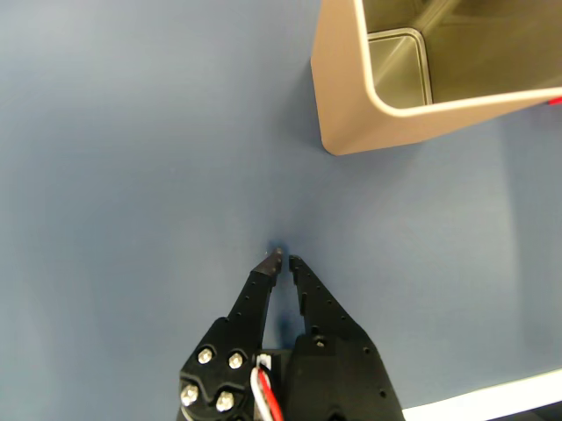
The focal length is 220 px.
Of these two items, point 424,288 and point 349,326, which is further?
point 424,288

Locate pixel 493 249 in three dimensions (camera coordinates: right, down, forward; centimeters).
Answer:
(14.9, 2.7, 14.6)

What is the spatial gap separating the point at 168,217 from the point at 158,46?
0.119 metres

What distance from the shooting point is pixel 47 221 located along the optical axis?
0.154 meters

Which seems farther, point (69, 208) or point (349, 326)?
point (69, 208)

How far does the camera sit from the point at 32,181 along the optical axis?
15.3cm

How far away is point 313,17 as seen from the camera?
0.467 feet

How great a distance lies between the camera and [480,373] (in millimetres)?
149

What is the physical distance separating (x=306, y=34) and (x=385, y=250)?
155mm

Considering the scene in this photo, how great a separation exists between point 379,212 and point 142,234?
16.6 centimetres

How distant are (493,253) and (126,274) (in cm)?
25.6

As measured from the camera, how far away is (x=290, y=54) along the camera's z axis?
145 mm

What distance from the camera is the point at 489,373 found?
0.487 feet

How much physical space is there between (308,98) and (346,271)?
121mm

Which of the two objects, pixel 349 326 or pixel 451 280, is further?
pixel 451 280

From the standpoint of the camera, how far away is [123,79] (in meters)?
0.149

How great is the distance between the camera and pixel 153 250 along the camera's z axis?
0.153 m

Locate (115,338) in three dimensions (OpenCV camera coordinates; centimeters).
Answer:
(-11.6, 9.4, 15.7)

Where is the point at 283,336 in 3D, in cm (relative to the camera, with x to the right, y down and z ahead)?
(0.6, 9.1, 15.6)

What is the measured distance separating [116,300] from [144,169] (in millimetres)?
96

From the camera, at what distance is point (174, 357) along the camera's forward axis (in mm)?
156
